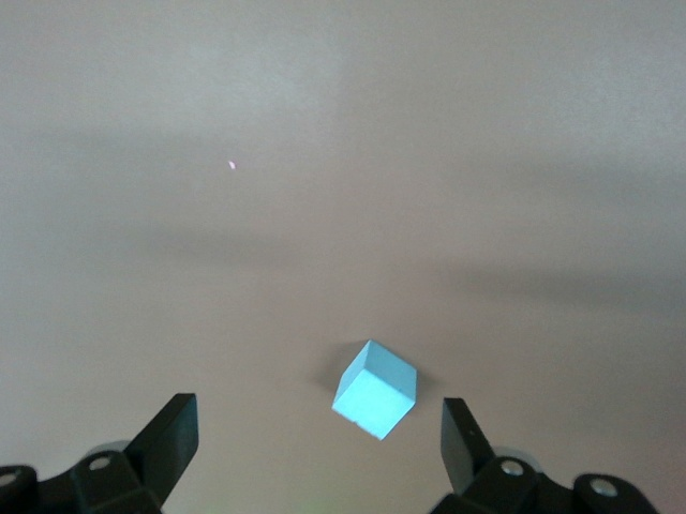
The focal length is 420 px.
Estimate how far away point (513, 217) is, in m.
0.39
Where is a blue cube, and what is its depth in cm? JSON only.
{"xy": [374, 390], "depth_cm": 40.7}
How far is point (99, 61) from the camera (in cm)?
40.5
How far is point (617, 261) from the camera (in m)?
0.39
